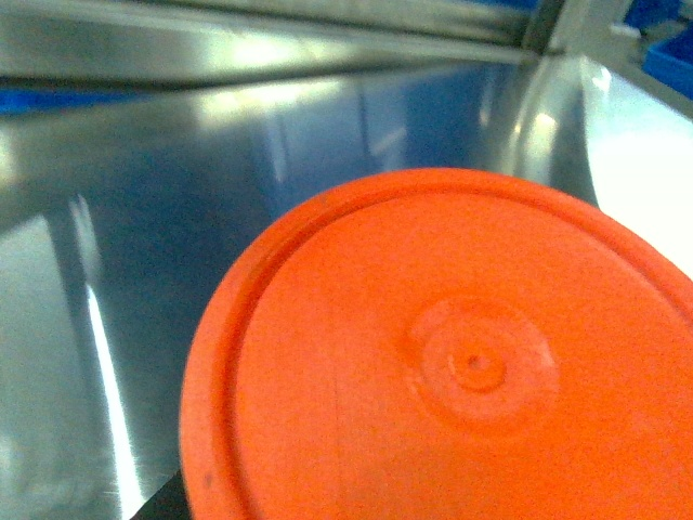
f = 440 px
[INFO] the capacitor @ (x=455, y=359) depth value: 0.075 metres
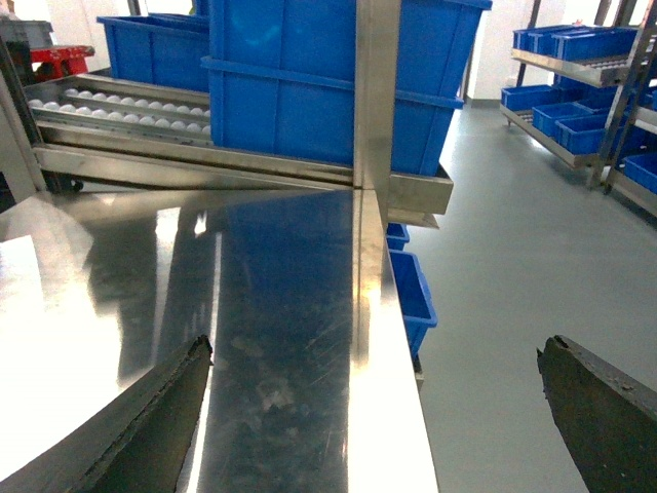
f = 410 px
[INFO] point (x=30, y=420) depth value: 0.319 metres
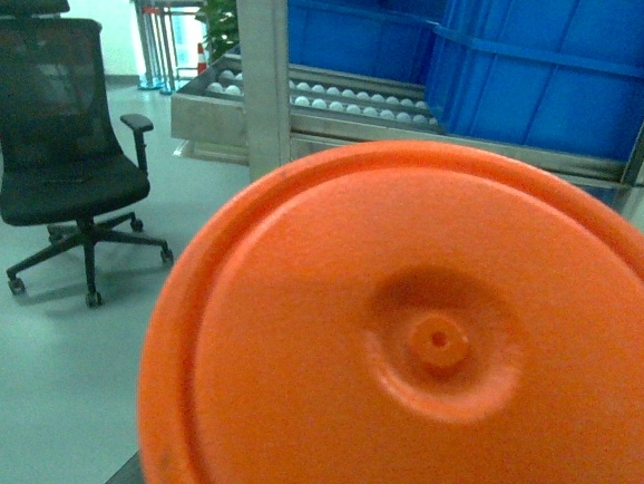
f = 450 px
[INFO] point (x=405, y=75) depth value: 1.196 metres
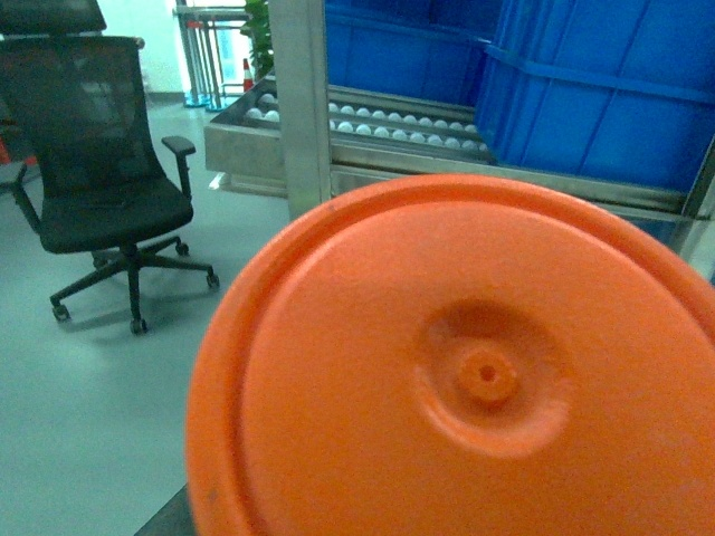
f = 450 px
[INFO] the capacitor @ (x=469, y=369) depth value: 0.075 metres
